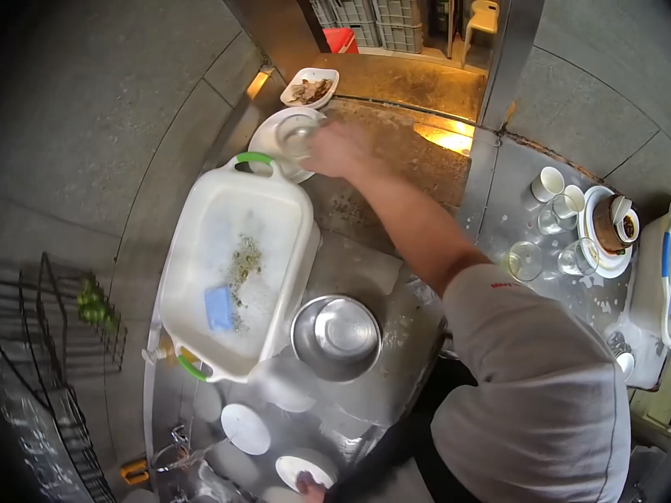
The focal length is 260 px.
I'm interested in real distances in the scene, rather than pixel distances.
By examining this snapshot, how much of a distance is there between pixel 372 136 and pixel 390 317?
0.43 meters

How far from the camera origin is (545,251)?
0.44 m

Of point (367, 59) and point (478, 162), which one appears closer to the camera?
point (478, 162)

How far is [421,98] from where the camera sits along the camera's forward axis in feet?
1.88

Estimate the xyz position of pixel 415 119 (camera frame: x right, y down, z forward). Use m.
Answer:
(0.198, -0.337, 0.573)

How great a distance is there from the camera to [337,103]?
642 millimetres

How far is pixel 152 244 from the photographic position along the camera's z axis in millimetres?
492

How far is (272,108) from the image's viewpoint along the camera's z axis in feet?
2.10

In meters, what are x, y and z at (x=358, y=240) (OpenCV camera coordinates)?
(0.051, -0.024, 0.576)

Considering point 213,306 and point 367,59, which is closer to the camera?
point 213,306

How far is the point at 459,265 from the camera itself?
31.9cm

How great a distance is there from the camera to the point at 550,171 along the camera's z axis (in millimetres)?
385

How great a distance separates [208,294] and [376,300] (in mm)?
384

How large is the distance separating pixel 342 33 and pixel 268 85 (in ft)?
2.34

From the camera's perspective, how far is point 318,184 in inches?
24.52

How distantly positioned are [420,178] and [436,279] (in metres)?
0.29

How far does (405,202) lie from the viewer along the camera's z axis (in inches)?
13.63

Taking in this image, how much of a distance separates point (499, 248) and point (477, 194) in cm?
13.1

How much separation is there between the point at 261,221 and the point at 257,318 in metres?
0.20

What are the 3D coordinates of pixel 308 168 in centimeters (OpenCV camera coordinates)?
(-4.7, -13.9, 41.7)
